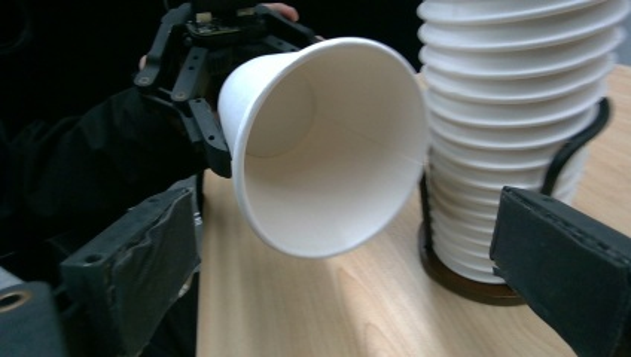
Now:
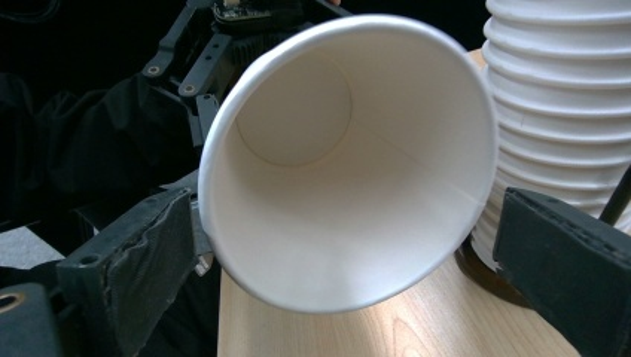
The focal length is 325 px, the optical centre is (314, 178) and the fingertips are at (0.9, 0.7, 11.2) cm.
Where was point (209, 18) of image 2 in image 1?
[183, 34]
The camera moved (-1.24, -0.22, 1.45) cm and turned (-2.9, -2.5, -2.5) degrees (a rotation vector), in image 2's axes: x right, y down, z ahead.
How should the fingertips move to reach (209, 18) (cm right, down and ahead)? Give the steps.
In image 1: (183, 34)
Lens distortion: small
With the camera's turn undone = (183, 34) rotated by (2.9, 2.5, 2.5) degrees = (203, 11)
Shift in y = 11 - 18 = -7 px, too small to triangulate
Estimated depth ~ 17.3 cm
Right of the camera = (x - centre x) * depth / focal length = (209 - 314) * 17.3 / 325 = -5.6 cm
Down from the camera = (y - centre y) * depth / focal length = (18 - 178) * 17.3 / 325 = -8.5 cm
From the fingertips = (right, down, depth) - fingertips = (-5.6, -8.5, 17.3) - (0.9, 0.7, 11.2) = (-6.5, -9.2, 6.1) cm
Between the fingers? no
